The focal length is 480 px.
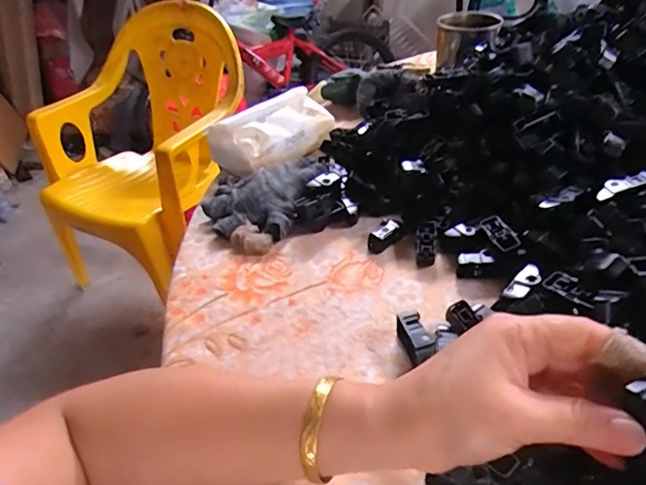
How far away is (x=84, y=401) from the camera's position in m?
0.286

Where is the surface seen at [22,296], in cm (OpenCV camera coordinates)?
(-90.0, 16.3, 142.3)

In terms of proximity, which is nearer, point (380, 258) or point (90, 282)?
point (380, 258)

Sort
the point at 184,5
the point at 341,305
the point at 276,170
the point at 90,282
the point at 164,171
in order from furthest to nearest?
1. the point at 90,282
2. the point at 184,5
3. the point at 164,171
4. the point at 276,170
5. the point at 341,305

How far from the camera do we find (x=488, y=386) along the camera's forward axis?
21.5 cm

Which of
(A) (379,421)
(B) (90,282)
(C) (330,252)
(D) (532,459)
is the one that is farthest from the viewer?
(B) (90,282)

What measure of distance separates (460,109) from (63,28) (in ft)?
6.957

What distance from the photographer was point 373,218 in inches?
19.46

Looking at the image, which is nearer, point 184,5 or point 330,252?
point 330,252

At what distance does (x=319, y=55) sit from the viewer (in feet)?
7.493

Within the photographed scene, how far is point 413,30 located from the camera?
2.681m

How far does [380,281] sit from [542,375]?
0.198 meters

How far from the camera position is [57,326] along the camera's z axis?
4.617ft

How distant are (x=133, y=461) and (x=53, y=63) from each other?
7.720 feet

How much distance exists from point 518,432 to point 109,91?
151.4cm

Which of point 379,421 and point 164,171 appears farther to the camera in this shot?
point 164,171

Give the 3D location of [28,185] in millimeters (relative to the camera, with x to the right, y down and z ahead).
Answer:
(-1185, -228, 1907)

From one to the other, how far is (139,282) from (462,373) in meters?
1.451

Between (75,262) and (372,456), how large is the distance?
4.652ft

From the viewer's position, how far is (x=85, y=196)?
4.296 feet

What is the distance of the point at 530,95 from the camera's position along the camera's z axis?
1.528ft

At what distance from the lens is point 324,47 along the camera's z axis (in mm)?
2250

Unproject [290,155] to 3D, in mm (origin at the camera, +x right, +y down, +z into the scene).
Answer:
(-40, -107, 583)
